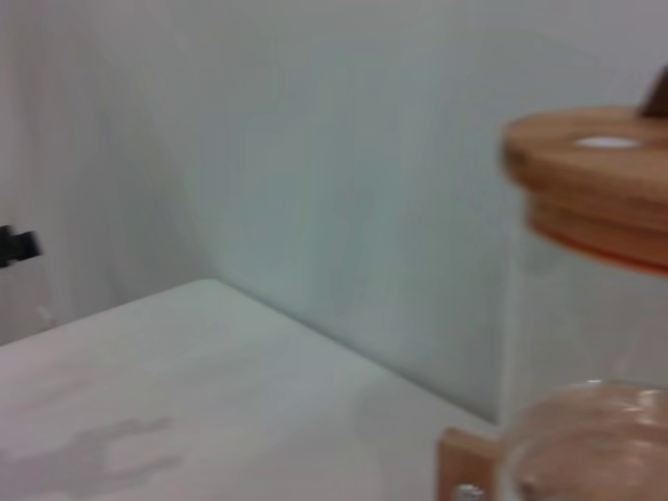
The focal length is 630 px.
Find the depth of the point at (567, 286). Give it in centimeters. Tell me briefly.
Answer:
The point at (567, 286) sits about 46.5 cm away.
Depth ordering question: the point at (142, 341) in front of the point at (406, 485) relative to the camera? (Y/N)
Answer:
N
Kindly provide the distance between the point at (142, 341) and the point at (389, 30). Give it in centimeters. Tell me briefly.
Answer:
approx 43.8 cm
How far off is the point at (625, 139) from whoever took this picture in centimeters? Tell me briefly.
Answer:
Estimated at 25.0 cm.
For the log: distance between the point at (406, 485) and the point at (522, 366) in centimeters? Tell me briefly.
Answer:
It comes to 13.9 cm.
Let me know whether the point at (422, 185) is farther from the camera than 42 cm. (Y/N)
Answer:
Y
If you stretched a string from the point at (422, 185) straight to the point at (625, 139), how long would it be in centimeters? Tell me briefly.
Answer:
Roughly 32.0 cm.
